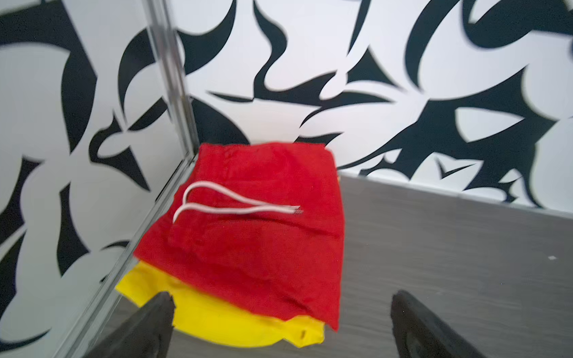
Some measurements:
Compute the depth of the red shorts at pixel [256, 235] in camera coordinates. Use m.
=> 0.340 metres
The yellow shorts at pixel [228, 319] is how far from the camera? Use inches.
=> 11.5 inches
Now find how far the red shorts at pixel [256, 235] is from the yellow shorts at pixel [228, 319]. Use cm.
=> 10.8 centimetres
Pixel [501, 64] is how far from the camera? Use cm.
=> 37.9 centimetres
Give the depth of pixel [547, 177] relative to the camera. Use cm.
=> 50.4 centimetres
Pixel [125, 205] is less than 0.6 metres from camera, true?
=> Yes
